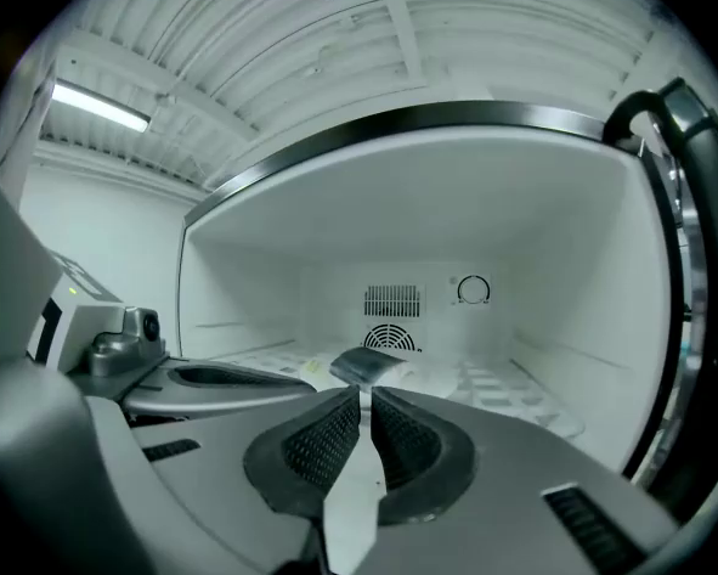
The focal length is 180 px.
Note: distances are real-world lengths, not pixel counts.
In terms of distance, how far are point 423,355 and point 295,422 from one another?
247mm

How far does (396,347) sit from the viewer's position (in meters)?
0.281

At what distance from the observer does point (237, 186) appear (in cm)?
12.9

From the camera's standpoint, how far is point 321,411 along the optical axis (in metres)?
0.071

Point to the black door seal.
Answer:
[676,286]

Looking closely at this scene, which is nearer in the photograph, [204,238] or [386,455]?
[386,455]

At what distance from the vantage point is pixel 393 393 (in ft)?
0.282

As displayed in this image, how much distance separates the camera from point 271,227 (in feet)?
0.603

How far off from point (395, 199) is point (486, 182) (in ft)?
0.217

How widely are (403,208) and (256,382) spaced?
178 millimetres

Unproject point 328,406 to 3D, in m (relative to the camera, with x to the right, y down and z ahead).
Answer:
(-0.015, 0.056, 0.076)

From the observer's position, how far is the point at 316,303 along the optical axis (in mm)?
338

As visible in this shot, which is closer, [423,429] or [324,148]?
[423,429]

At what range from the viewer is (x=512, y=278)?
219mm

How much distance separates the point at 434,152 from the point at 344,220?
10.2 cm

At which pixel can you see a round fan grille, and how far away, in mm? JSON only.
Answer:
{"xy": [390, 338], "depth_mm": 286}

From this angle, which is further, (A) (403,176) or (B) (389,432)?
(A) (403,176)

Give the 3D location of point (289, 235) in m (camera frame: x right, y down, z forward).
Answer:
(-0.080, -0.061, 0.204)

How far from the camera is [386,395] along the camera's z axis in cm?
8.5

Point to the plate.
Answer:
[429,375]

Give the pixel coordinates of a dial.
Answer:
(473,288)
